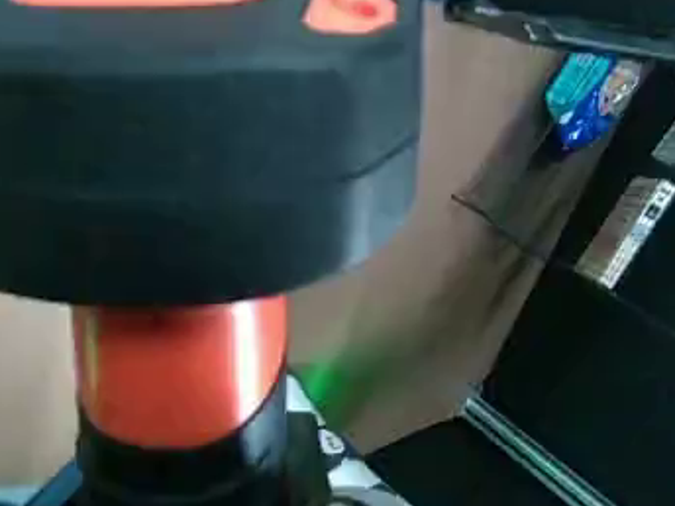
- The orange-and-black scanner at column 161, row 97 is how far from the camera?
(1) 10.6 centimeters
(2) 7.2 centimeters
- 2
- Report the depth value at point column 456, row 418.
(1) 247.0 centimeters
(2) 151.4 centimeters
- 2
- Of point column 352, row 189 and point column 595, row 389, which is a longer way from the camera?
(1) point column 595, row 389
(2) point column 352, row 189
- 1
